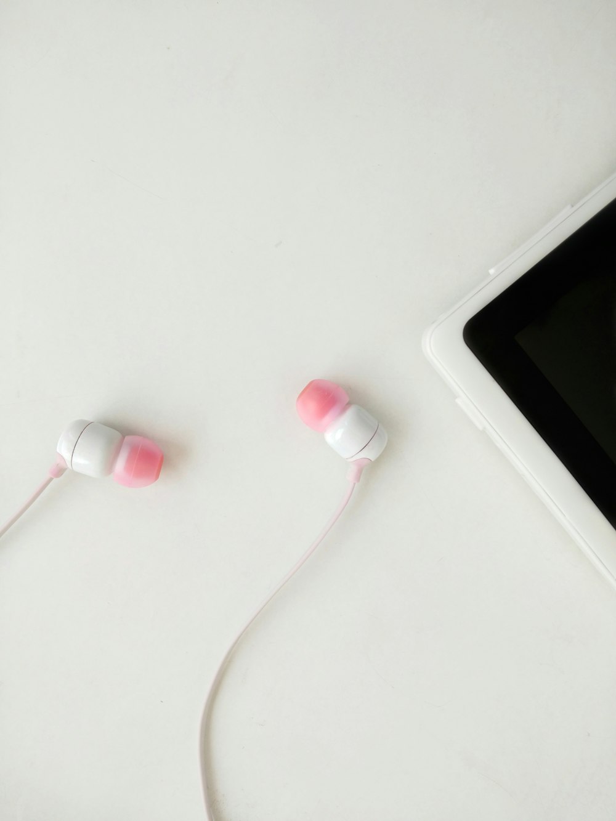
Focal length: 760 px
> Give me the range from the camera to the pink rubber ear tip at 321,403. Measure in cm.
17.1 cm
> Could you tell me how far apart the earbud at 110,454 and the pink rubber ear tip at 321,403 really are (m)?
0.050 m
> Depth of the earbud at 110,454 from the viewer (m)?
0.173 m
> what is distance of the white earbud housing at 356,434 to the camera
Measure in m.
0.171 m
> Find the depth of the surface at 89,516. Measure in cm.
18.2 cm
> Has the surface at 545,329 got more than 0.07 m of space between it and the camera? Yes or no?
Yes
